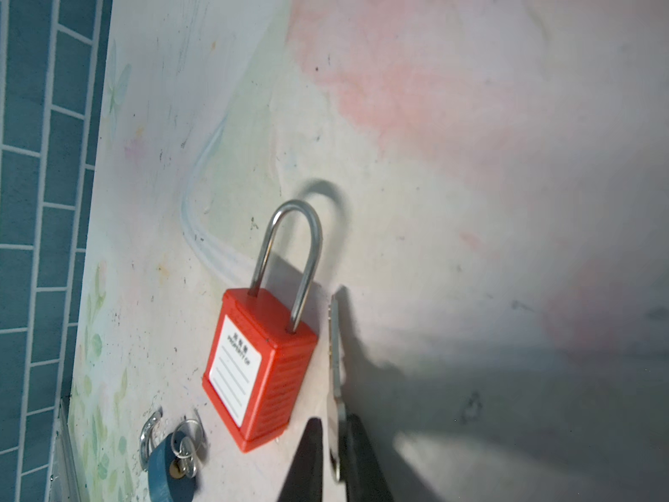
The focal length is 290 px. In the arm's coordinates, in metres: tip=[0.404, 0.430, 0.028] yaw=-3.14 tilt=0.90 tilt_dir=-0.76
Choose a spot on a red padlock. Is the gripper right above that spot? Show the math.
Red padlock: at (264, 343)
Going straight down, the gripper lands at: (327, 431)
Gap right in the picture ≈ -0.017 m
Gap up in the picture ≈ 0.026 m
Picture right, in the arm's axes = (cos(yaw), sin(yaw)) = (cos(-3.14), sin(-3.14)) = (-1.000, -0.002)
Picture up, in the arm's axes = (-sin(yaw), cos(yaw)) = (0.002, -1.000)
Move = gap right × picture right + gap up × picture up = -0.017 × (-1.000, -0.002) + 0.026 × (0.002, -1.000) = (0.017, -0.026) m
Target = tip + move = (0.404, 0.430) + (0.017, -0.026) = (0.421, 0.404) m
Length of the move = √(0.017² + (-0.026)²) = 0.031 m
Lined up (within 0.02 m)? 0.031 ≥ 0.02, so no
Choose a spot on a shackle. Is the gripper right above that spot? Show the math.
Shackle: at (293, 205)
Going straight down, the gripper lands at: (327, 431)
Gap right in the picture ≈ -0.013 m
Gap up in the picture ≈ 0.073 m
Picture right, in the arm's axes = (cos(yaw), sin(yaw)) = (cos(-3.14), sin(-3.14)) = (-1.000, -0.002)
Picture up, in the arm's axes = (-sin(yaw), cos(yaw)) = (0.002, -1.000)
Move = gap right × picture right + gap up × picture up = -0.013 × (-1.000, -0.002) + 0.073 × (0.002, -1.000) = (0.013, -0.073) m
Target = tip + move = (0.404, 0.430) + (0.013, -0.073) = (0.417, 0.357) m
Length of the move = √(0.013² + (-0.073)²) = 0.074 m
Lined up (within 0.02 m)? 0.074 ≥ 0.02, so no
